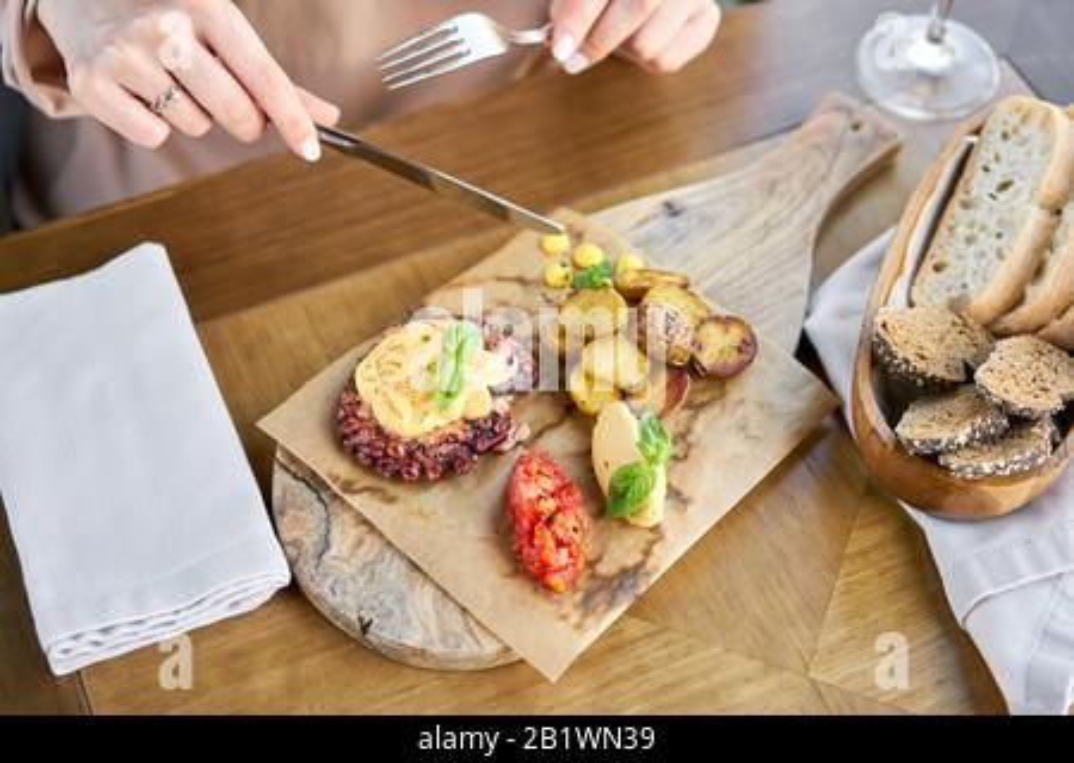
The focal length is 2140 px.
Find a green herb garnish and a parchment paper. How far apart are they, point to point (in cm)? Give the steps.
Green herb garnish: pixel (640, 470), depth ≈ 105.5 cm
Parchment paper: pixel (476, 499), depth ≈ 109.5 cm
Difference in the image plane ≈ 8.4 cm
Depth difference = 109.5 − 105.5 = 4.0 cm
Total distance = √(difference in the image plane² + depth difference²) = √(8.4² + 4.0²) = 9.3 cm
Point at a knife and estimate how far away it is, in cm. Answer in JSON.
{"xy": [437, 182], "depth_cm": 119.5}
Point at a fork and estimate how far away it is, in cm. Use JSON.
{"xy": [452, 48], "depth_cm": 118.4}
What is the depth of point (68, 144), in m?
1.327
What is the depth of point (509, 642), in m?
1.046
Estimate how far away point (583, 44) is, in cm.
122.4
